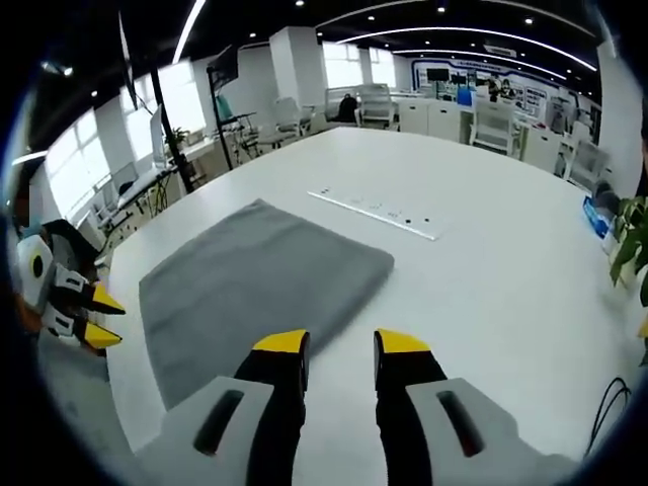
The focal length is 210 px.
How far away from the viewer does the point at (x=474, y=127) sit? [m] 1.82 metres
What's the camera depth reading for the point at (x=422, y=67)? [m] 4.78 metres
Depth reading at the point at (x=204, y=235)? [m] 0.41 metres
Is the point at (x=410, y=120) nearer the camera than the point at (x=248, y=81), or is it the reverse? the point at (x=410, y=120)
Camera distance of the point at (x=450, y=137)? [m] 2.10 metres
